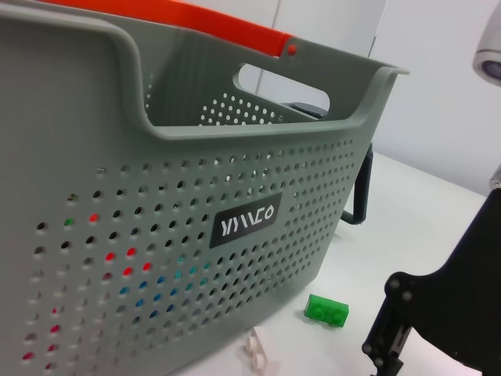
the green block near (324,309) long side: 0.032 m
the green block near (324,309) width estimate: 0.017 m
camera depth of the green block near (324,309): 0.371 m
